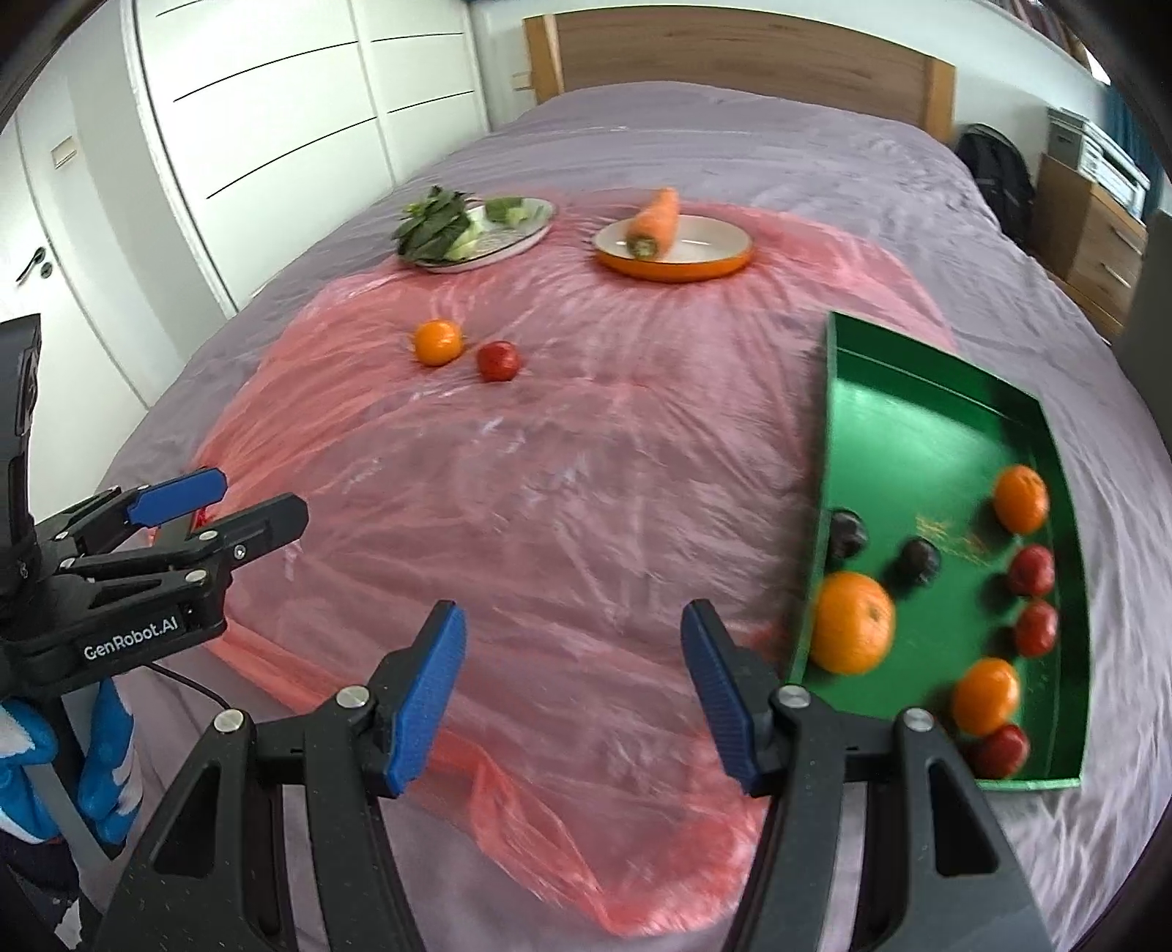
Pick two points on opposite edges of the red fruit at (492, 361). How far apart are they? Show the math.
Actual size ≈ 3.3 cm
Edge pixels: (475, 363), (520, 360)
Size in the image = √((520 − 475)² + (363 − 360)²) = 45 px
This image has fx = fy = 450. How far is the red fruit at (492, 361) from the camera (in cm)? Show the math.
Depth = focal length × actual size / size in the image = 450 × 3.3 / 45 = 33.0 cm
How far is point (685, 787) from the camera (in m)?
0.15
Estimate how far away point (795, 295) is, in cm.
32.4
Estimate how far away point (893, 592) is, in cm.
18.6
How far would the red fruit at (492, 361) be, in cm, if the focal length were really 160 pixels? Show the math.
Depth = focal length × actual size / size in the image = 160 × 3.3 / 45 = 11.7 cm
